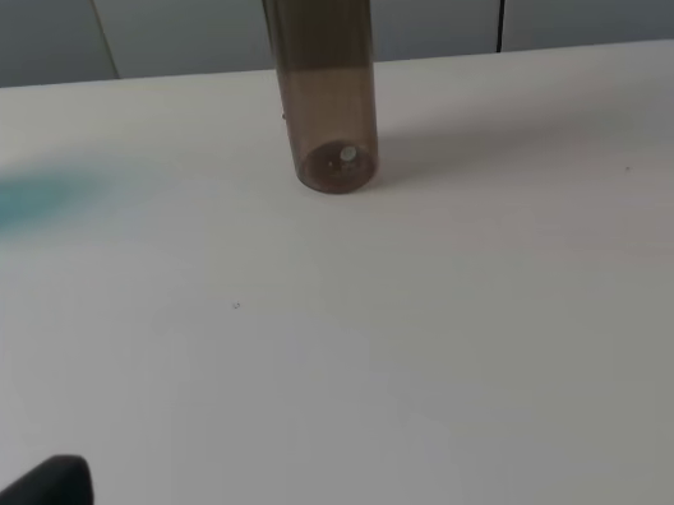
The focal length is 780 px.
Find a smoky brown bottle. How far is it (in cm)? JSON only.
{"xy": [318, 12], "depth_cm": 42.2}
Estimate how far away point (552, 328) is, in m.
0.44
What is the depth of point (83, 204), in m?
0.53
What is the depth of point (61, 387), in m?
0.43
